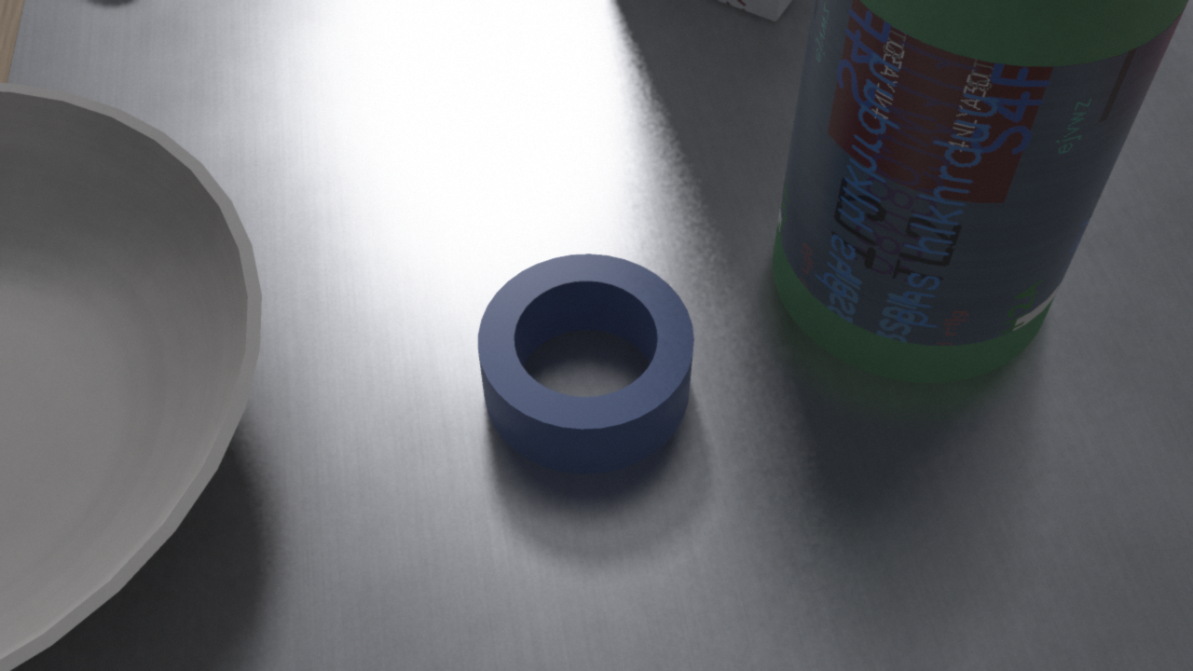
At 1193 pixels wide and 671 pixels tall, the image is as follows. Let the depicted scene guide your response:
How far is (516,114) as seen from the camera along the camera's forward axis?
1.191 ft

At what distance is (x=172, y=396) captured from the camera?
0.29 meters

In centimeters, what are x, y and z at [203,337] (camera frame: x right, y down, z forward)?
(-8.8, 0.1, 29.7)

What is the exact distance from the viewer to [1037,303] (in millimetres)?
297

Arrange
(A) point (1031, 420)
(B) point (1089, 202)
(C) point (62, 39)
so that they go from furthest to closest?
(C) point (62, 39)
(A) point (1031, 420)
(B) point (1089, 202)

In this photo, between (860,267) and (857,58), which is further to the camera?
(860,267)

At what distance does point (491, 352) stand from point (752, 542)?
0.07m

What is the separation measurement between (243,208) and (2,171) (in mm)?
58

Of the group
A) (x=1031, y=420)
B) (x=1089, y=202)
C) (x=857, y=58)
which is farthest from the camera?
(x=1031, y=420)

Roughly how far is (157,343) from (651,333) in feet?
0.37

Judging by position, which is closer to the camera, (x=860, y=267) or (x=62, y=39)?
(x=860, y=267)

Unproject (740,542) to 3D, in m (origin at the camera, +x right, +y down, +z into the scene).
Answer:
(0.031, 0.045, 0.286)

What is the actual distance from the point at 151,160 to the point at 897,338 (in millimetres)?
179

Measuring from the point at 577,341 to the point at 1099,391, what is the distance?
0.402 ft

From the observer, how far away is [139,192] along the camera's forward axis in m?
0.32

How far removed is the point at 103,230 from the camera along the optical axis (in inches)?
12.64

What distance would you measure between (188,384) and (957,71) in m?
0.17

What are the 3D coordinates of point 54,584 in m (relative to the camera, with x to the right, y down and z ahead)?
(-0.110, 0.050, 0.268)

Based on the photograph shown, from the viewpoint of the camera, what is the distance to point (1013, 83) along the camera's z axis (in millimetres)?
234

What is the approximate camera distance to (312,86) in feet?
1.21

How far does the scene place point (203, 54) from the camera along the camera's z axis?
14.87 inches

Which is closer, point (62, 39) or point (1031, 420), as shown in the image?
point (1031, 420)

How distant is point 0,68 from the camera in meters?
0.37
